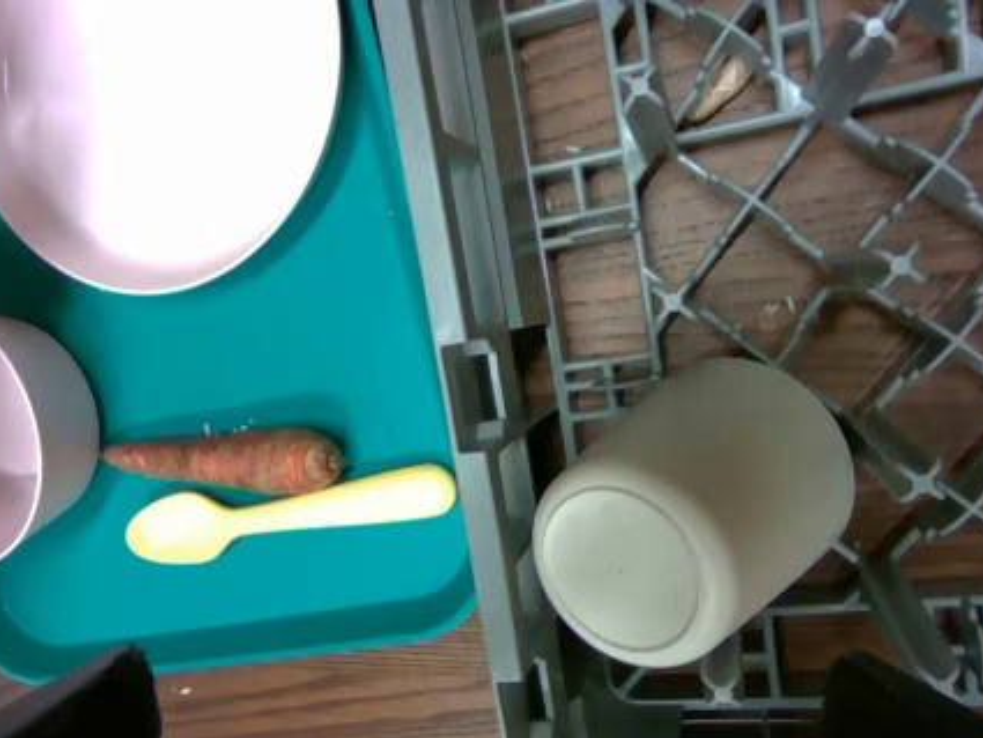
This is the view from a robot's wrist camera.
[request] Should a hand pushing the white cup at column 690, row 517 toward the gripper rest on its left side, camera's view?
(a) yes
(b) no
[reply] b
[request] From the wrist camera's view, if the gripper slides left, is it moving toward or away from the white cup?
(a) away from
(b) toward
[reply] a
